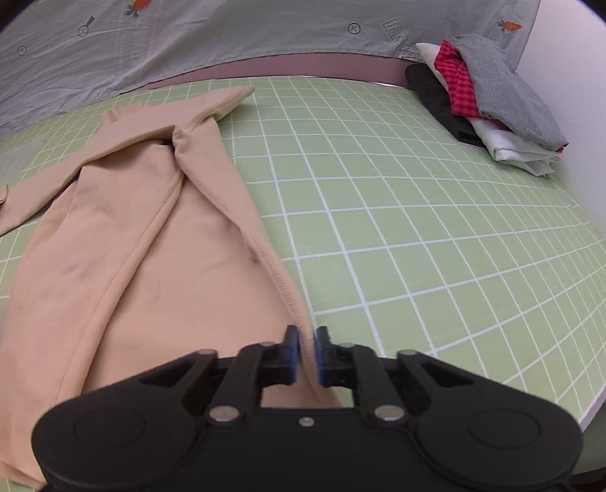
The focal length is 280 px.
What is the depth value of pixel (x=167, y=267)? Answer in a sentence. Pixel (x=167, y=267) lies at roughly 186 mm from the camera.
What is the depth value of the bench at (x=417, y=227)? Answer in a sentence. The bench at (x=417, y=227) lies at roughly 250 mm from the camera.
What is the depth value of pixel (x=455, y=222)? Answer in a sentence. Pixel (x=455, y=222) lies at roughly 266 mm from the camera.
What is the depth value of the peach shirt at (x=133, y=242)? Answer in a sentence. The peach shirt at (x=133, y=242) lies at roughly 187 mm from the camera.
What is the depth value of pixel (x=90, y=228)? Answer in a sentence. Pixel (x=90, y=228) lies at roughly 184 mm from the camera.
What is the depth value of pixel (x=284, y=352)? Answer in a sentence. Pixel (x=284, y=352) lies at roughly 98 mm from the camera.
